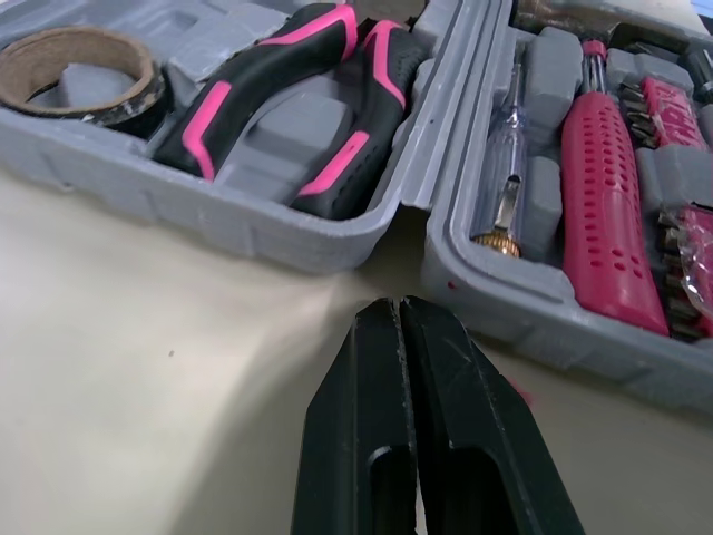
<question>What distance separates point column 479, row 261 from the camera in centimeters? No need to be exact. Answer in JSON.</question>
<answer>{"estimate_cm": 9}</answer>
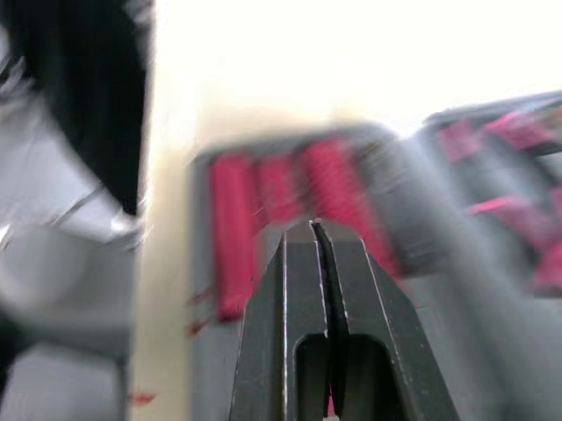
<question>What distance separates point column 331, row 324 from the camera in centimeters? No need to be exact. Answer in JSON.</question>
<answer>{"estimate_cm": 6}</answer>
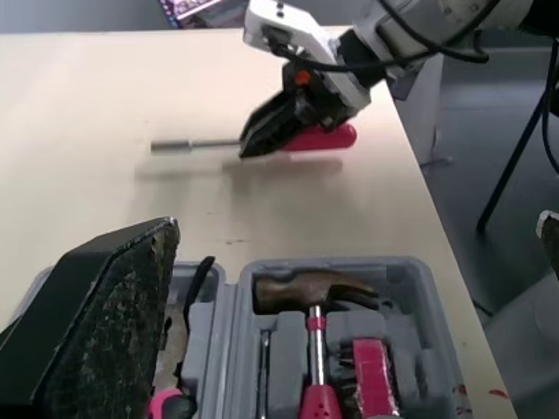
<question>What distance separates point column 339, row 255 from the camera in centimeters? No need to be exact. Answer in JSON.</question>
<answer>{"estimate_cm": 37}</answer>
